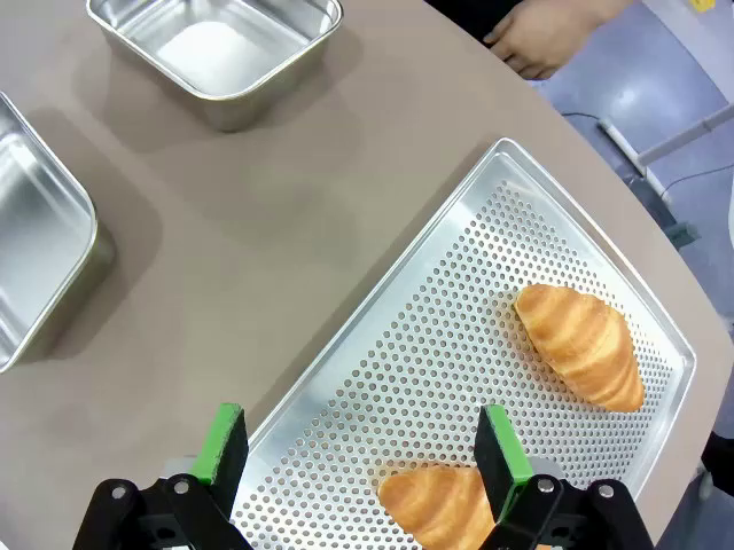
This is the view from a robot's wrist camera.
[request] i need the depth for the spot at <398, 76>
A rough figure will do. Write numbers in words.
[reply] Three hundred five millimetres
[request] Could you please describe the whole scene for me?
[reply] A black gripper with green tips reaches over a table, where two croissants rest on a perforated metal tray. Two empty metal pans sit toward the left and top of the view. A person's hand is at the table's far edge, with a bluish-grey floor beyond it.
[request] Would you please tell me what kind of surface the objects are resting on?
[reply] They are resting on a smooth, plain beige-brown tabletop.
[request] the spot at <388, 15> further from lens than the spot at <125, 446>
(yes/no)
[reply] Yes
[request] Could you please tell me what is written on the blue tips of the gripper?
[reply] The tips are green, with no visible writing.
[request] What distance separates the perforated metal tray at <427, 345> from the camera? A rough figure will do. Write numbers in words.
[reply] Two hundred seventy-five millimetres
